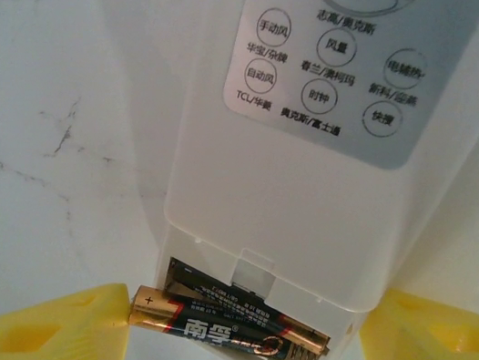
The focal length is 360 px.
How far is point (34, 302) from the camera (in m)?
0.150
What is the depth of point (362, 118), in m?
0.061
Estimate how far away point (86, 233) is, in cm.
12.4
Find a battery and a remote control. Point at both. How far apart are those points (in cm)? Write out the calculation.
Battery: pixel (226, 329), depth ≈ 9.2 cm
Remote control: pixel (298, 190), depth ≈ 7.0 cm
Difference across the image ≈ 4.0 cm
Depth difference = 9.2 - 7.0 = 2.2 cm
Distance = sqrt(difference across the image^2 + depth difference^2) = sqrt(4.0^2 + 2.2^2) = 4.6 cm
